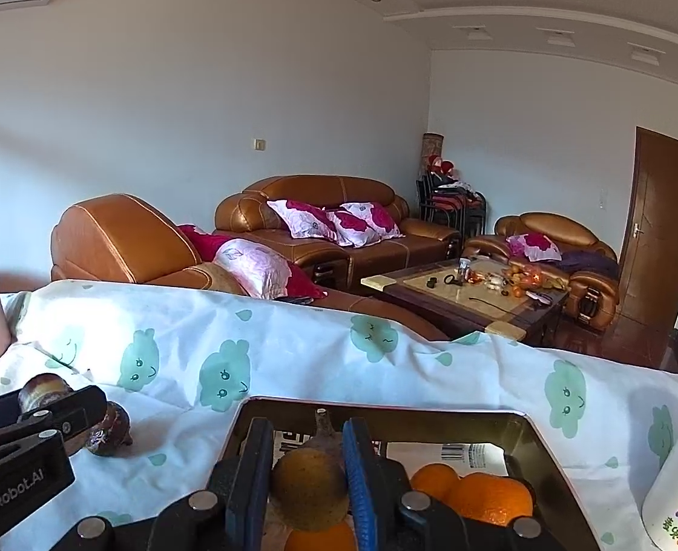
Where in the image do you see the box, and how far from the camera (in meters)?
[562,481], 0.164 meters

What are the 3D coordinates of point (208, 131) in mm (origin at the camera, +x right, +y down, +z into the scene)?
(-913, -1084, 2458)

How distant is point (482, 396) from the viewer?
260 mm

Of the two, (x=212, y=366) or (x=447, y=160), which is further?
(x=447, y=160)

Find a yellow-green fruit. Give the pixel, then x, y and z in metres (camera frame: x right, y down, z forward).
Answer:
[309,491], at (-0.007, 0.061, 0.092)

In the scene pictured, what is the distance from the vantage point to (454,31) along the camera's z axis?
11.489 feet

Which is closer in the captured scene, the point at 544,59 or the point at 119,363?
the point at 119,363

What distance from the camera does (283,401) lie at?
0.224 m

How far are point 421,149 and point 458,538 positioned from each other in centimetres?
488.3

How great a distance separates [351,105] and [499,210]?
2.069 meters

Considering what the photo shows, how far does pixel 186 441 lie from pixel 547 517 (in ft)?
0.827

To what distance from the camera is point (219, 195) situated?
8.739 ft

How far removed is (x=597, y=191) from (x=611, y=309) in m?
1.537

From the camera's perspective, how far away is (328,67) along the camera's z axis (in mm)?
3124

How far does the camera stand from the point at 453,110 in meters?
4.258

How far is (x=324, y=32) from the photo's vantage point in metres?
2.973

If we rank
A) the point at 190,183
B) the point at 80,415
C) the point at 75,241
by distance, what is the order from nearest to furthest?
the point at 80,415, the point at 75,241, the point at 190,183

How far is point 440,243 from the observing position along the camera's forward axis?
3346mm

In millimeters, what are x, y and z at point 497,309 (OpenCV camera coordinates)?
(705, 131, 1545)
